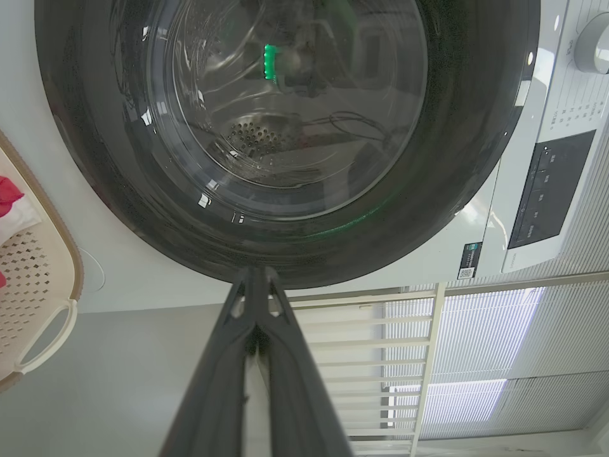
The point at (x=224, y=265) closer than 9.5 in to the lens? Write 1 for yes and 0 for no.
0
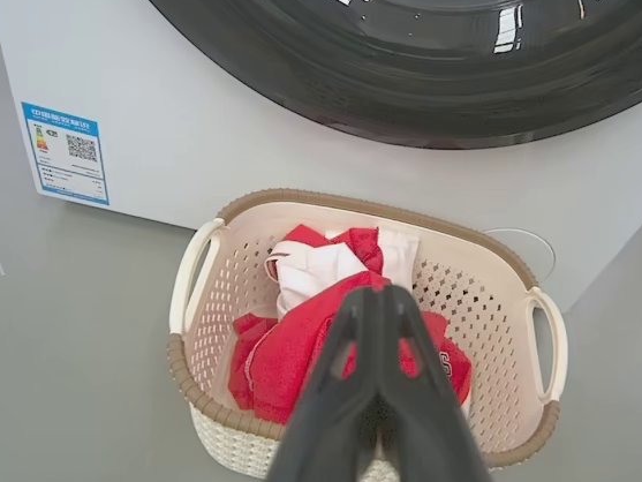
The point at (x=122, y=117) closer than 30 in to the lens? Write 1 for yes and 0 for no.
1
